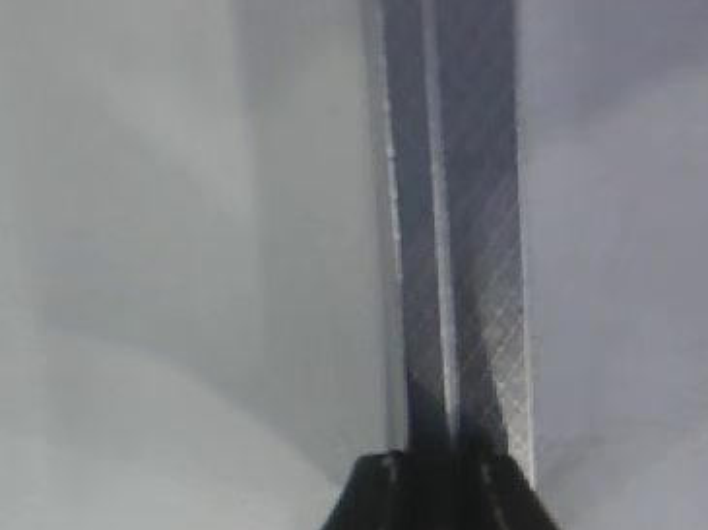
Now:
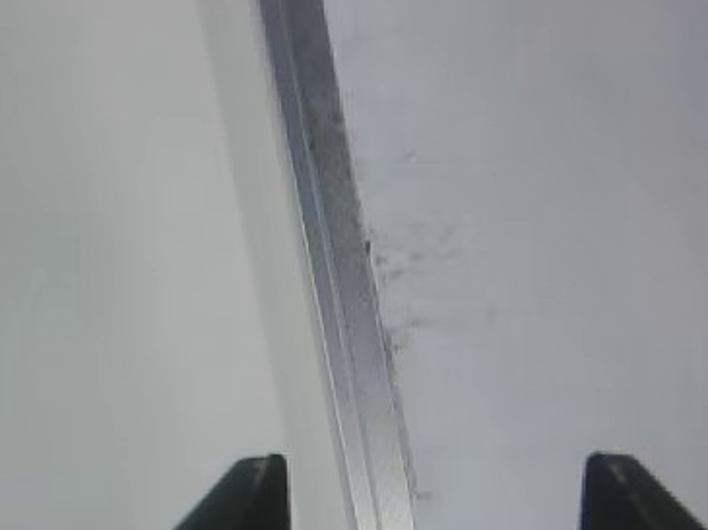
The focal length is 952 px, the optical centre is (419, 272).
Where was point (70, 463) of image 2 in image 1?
out of view
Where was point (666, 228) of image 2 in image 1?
out of view
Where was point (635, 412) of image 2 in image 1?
out of view
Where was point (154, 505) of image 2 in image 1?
out of view
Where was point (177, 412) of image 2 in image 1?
out of view
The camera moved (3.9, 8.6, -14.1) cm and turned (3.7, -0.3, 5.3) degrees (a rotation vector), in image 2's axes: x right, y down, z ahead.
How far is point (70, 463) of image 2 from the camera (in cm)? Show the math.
Match in image 1: out of view, so can't triangulate
Estimated depth ≈ 27.2 cm
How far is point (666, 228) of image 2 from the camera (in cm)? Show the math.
Match in image 1: out of view, so can't triangulate
Estimated depth ≈ 28.3 cm
